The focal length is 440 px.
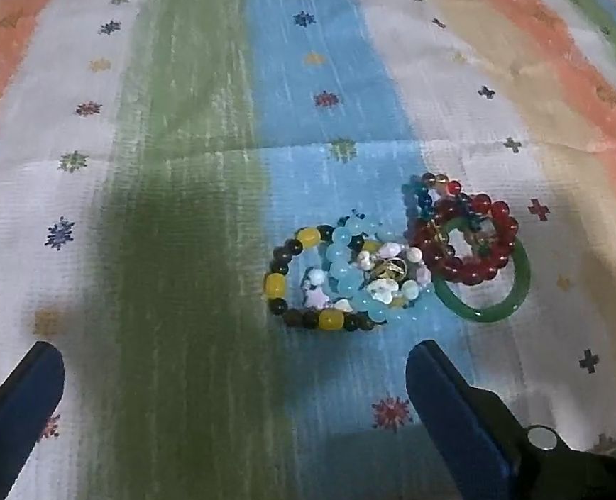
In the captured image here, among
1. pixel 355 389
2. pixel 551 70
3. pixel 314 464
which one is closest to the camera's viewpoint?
pixel 314 464

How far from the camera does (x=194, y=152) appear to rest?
285mm

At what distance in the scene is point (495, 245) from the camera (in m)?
0.262

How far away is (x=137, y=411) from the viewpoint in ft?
0.649

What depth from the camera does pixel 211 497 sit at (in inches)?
7.16

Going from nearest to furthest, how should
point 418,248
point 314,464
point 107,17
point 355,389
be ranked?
point 314,464 < point 355,389 < point 418,248 < point 107,17

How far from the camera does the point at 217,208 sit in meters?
0.266

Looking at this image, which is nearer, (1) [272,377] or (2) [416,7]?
(1) [272,377]

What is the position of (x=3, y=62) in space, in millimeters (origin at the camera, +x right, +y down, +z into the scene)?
(-286, -181, 315)

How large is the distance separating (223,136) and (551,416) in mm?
287

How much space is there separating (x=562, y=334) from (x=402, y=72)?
0.801 feet

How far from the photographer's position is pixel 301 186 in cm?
28.2

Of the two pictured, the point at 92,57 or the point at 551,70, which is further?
the point at 551,70

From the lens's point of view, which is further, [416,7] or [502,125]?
[416,7]

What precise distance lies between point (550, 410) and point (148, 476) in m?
0.229

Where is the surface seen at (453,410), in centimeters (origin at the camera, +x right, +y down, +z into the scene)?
(3.4, 3.6, 9.1)

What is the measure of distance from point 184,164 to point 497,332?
22.9cm

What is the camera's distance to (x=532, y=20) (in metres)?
0.441

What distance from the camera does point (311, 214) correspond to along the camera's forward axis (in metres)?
0.273

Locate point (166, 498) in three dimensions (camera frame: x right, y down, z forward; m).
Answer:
(-0.063, 0.121, 0.178)

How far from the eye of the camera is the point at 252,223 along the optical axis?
264 millimetres

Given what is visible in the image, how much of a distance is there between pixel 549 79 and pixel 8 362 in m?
0.517

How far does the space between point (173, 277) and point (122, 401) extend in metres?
0.076
